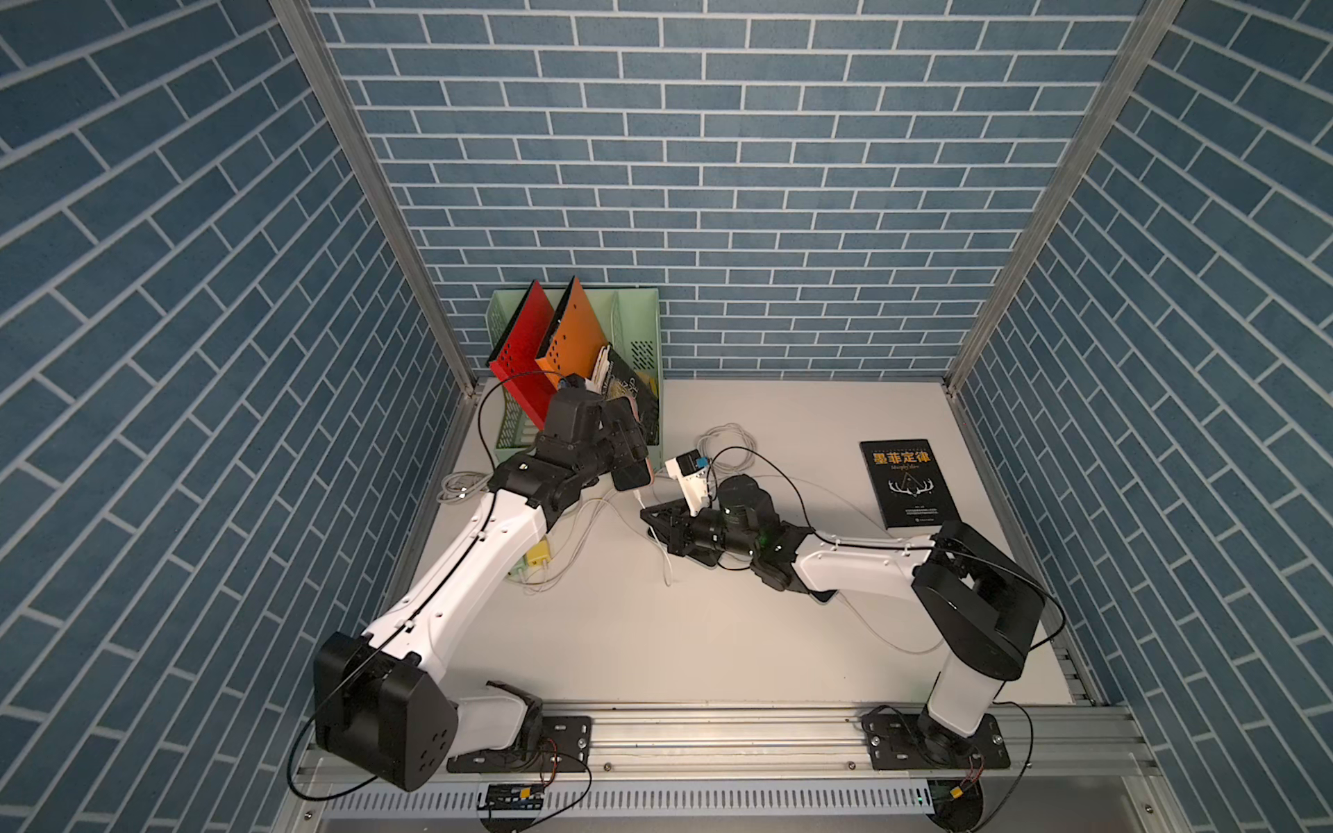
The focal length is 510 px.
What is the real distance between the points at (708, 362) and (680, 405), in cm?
14.3
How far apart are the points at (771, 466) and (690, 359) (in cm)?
48.1
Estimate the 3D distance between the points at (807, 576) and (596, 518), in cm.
48.3
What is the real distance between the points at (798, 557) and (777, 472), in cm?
19.8
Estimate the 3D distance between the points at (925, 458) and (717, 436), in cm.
44.0
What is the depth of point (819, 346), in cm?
119.1
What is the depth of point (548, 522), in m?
0.56
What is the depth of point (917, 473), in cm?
106.0
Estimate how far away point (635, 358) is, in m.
1.16
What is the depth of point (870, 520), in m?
1.00
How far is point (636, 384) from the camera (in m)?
1.04
